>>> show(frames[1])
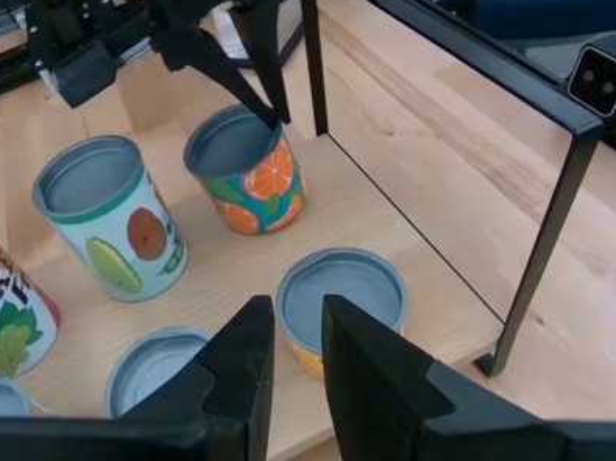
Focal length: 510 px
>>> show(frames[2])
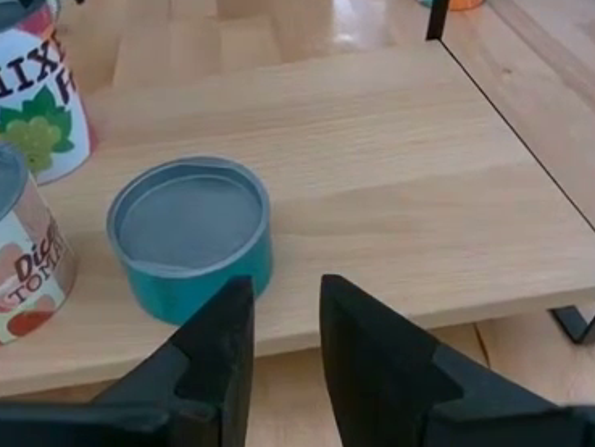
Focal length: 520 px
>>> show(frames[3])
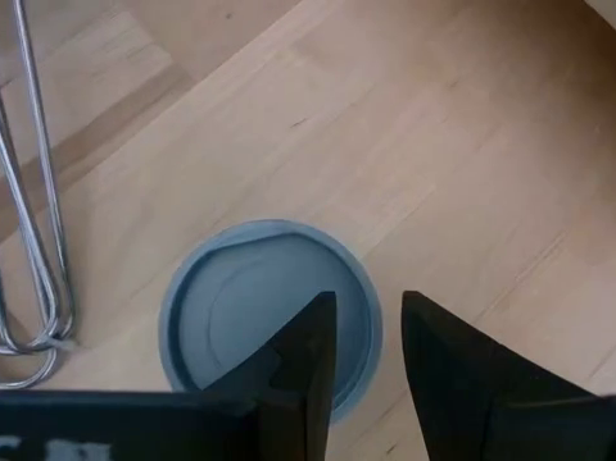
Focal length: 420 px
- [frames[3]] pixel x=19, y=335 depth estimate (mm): 142
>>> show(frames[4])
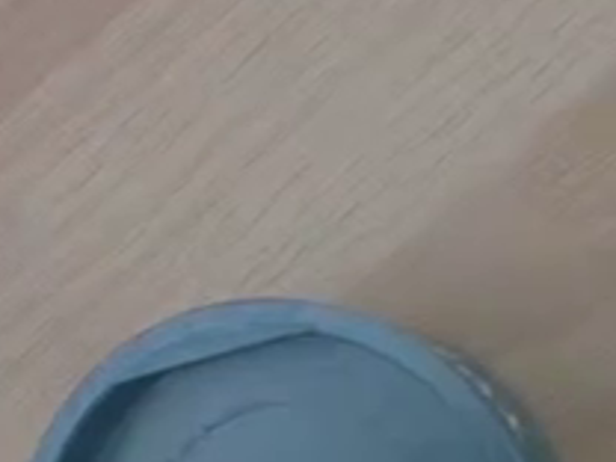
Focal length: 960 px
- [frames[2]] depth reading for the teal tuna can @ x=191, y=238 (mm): 201
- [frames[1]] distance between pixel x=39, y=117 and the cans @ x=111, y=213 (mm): 377
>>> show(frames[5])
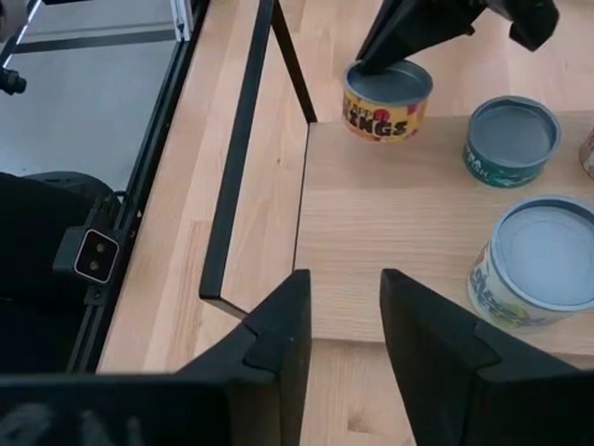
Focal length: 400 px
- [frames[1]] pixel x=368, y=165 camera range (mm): 430
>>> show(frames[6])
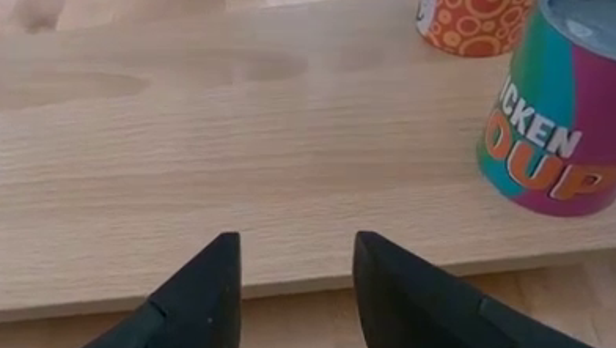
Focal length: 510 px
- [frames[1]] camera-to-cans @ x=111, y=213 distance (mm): 255
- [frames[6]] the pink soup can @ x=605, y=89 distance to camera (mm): 184
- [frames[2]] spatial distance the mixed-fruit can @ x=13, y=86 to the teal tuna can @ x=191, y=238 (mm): 115
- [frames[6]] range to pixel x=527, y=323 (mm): 71
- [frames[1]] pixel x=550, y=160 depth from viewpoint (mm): 409
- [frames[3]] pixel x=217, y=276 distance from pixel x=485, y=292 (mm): 100
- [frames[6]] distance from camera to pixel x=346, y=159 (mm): 258
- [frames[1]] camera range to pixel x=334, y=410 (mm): 95
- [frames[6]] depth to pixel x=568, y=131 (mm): 203
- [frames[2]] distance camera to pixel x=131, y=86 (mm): 409
